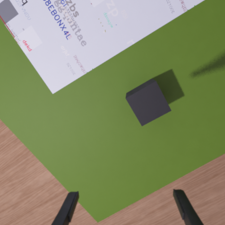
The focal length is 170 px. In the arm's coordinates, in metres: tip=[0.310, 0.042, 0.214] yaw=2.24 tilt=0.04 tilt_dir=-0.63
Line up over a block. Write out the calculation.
Block: pixel (147, 102)
Where the gripper would land: (128, 111)
Offset right in the picture ≈ 0.030 m
Offset up in the picture ≈ 0.028 m
Picture right, in the arm's axes = (cos(yaw), sin(yaw)) = (cos(2.24), sin(2.24)) = (-0.620, 0.784)
Picture up, in the arm's axes = (-sin(yaw), cos(yaw)) = (-0.784, -0.620)
Move = offset right × picture right + offset up × picture up = 0.030 × (-0.620, 0.784) + 0.028 × (-0.784, -0.620) = (-0.041, 0.006) m
New position = tip + move = (0.310, 0.042) + (-0.041, 0.006) = (0.269, 0.048) m
Length of the move = √((-0.041)² + 0.006²) = 0.041 m
Lined up already (within 0.02 m)? 0.041 ≥ 0.02, so no
